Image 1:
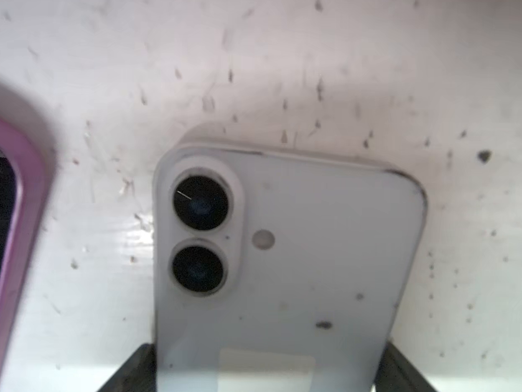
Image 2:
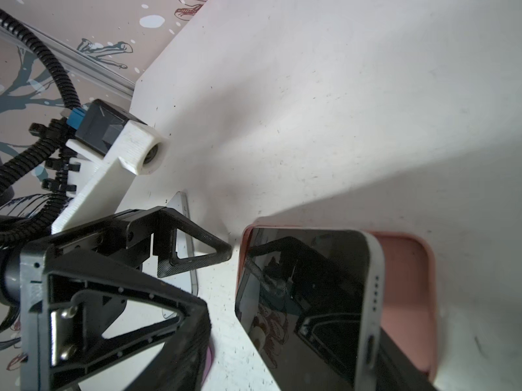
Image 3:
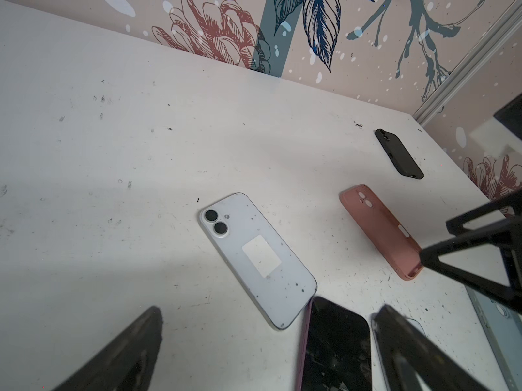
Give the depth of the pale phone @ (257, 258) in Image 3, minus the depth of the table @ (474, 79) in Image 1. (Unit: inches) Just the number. 6.9
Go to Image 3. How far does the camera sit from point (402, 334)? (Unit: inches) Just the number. 3.0
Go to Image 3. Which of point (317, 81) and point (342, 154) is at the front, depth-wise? point (342, 154)
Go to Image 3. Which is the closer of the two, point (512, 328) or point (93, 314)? point (93, 314)
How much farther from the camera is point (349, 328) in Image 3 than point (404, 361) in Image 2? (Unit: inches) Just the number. 6.5
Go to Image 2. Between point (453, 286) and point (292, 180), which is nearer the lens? point (453, 286)
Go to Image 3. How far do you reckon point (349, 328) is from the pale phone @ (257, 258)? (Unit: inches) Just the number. 4.6
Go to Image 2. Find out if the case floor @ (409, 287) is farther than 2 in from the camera Yes
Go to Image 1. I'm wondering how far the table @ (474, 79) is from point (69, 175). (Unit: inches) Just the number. 4.3
